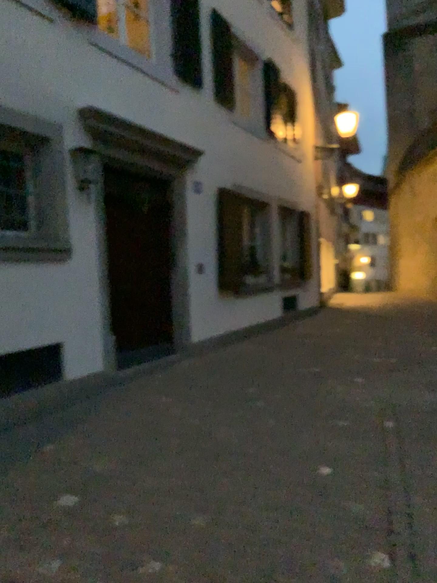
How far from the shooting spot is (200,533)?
7.99 feet

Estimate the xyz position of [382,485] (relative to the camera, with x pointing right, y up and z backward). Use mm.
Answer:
(971, -1177, -2900)

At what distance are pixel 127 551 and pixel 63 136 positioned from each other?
3.58m

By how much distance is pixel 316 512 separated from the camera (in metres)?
2.61

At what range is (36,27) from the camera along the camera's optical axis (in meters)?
4.20

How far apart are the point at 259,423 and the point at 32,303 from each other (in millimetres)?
2187

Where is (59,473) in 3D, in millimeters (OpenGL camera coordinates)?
(-1001, -1191, -3113)

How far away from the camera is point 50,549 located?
7.63ft

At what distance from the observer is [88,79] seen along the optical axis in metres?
4.73

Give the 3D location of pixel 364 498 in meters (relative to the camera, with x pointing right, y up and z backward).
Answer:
(0.82, -1.19, -2.74)

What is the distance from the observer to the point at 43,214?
443 centimetres

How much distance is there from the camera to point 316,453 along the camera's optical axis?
133 inches

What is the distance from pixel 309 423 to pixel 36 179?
316cm

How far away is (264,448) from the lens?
345 centimetres

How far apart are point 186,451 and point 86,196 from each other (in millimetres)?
2609

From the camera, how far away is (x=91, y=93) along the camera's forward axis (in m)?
4.74

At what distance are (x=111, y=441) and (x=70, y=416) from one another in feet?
2.40

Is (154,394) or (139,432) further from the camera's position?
(154,394)

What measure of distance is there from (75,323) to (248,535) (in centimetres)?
282
